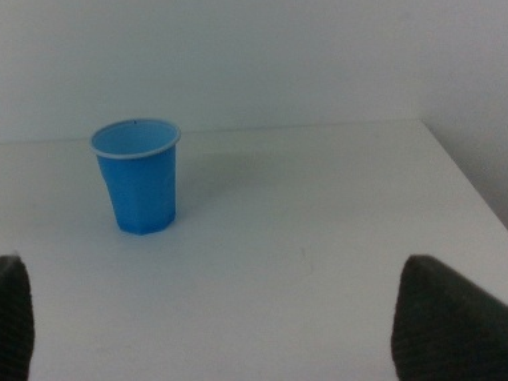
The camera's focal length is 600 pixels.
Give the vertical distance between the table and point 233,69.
76mm
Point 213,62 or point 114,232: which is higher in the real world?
point 213,62
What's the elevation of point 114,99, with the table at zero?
51mm
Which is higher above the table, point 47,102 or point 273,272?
point 47,102
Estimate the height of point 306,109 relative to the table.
25mm
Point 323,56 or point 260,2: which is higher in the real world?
point 260,2
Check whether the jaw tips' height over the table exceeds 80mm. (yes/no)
yes
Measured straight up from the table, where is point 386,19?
116mm
